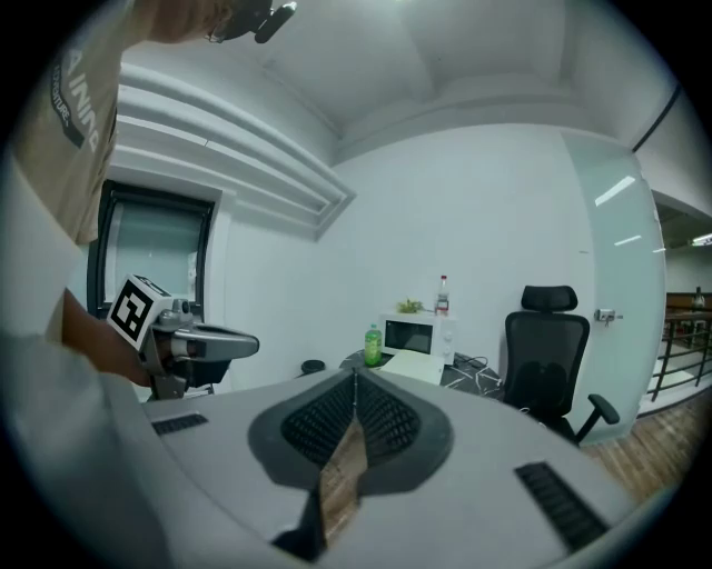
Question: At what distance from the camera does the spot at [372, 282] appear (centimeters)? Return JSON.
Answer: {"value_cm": 141.5}

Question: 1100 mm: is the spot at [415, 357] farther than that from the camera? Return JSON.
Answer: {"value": false}

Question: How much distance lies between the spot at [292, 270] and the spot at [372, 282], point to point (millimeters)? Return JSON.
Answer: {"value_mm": 802}

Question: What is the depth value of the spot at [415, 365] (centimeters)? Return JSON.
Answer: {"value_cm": 70.9}

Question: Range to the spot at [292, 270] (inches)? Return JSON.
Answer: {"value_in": 62.7}

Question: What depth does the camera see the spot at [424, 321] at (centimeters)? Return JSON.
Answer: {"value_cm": 85.2}

